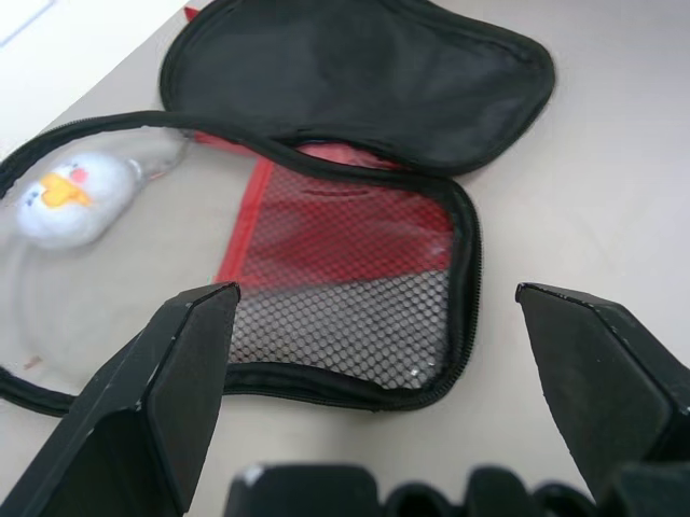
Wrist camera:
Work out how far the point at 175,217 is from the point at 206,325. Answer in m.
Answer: ~0.193 m
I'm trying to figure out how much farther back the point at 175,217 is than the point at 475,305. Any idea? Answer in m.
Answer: ~0.075 m
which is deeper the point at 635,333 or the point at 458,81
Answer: the point at 458,81
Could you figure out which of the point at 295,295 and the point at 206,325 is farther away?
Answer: the point at 295,295
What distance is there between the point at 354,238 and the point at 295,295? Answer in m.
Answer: ~0.039 m
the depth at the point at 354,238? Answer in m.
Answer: ~0.207 m
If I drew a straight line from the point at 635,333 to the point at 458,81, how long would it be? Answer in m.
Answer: ~0.203 m
